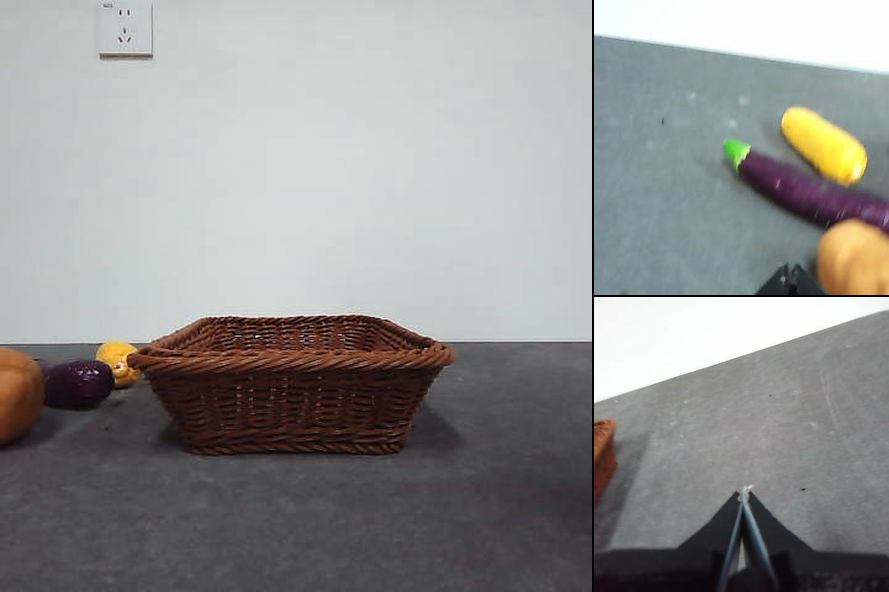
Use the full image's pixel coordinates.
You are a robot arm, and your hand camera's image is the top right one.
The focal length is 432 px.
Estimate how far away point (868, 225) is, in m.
0.34
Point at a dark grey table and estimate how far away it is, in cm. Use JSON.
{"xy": [603, 181], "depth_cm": 36.5}
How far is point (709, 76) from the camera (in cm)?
61.4
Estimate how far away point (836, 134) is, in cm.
44.0
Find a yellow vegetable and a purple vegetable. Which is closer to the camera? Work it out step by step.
Yellow vegetable: pixel (823, 144), depth ~ 43.3 cm
Purple vegetable: pixel (812, 190), depth ~ 36.0 cm
Comparison: 36.0 < 43.3
Answer: purple vegetable
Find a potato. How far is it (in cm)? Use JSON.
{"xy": [883, 287], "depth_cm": 24.2}
